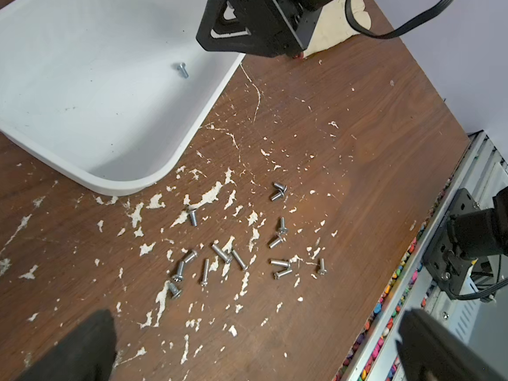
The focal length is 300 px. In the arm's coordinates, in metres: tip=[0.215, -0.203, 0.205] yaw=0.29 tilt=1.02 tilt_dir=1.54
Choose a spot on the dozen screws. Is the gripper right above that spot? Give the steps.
Dozen screws: pixel (219, 252)
Going straight down, the gripper lands at: (150, 319)
Error right in the picture ≈ 0.056 m
Error up in the picture ≈ 0.055 m
Picture right, in the arm's axes = (cos(yaw), sin(yaw)) = (cos(0.29), sin(0.29)) = (0.958, 0.286)
Picture up, in the arm's axes = (-sin(yaw), cos(yaw)) = (-0.286, 0.958)
Move = error right × picture right + error up × picture up = 0.056 × (0.958, 0.286) + 0.055 × (-0.286, 0.958) = (0.038, 0.069) m
Target = tip + move = (0.215, -0.203) + (0.038, 0.069) = (0.253, -0.134) m
Length of the move = √(0.038² + 0.069²) = 0.079 m
Lined up (within 0.02 m)? 0.079 ≥ 0.02, so no
